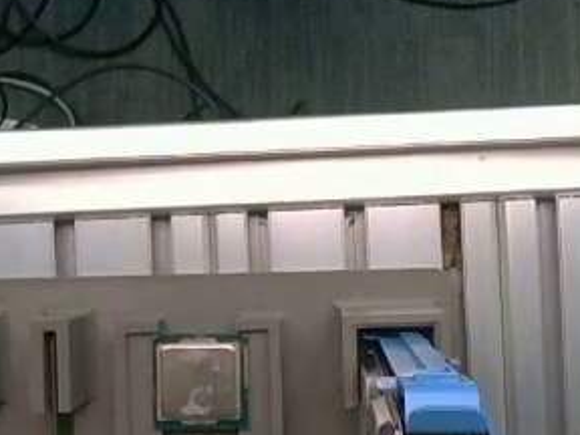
Is the point at [476, 1] in excess of 900 millimeters from the lens? -> Yes.
How far off is the point at [512, 309] from whoever took this picture? I need it in millimeters. -> Depth: 323 millimeters.
What's nearer the camera in this picture, the point at [77, 198] or the point at [429, 75]? -> It's the point at [77, 198].
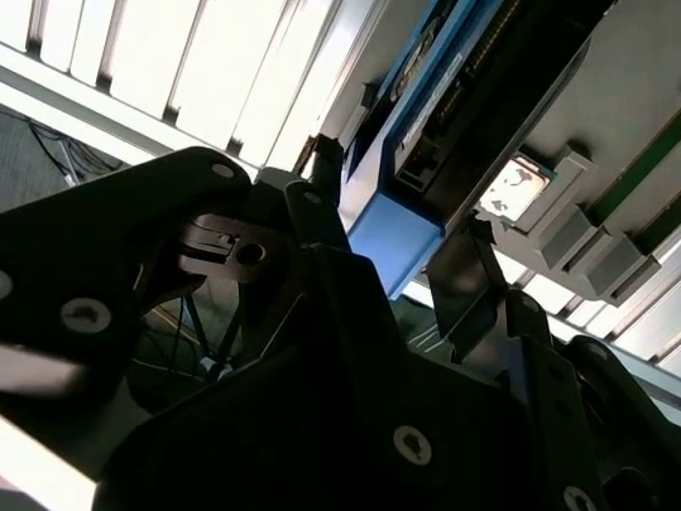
Is the point at [403, 221] in excess of 200 millimeters from the lens? -> No.
How far off is the point at [268, 146] from whoever took this picture? I need it in millimeters. -> Depth: 290 millimeters.
What's nearer the camera in this picture, the point at [120, 124] or the point at [500, 143]? -> It's the point at [500, 143].
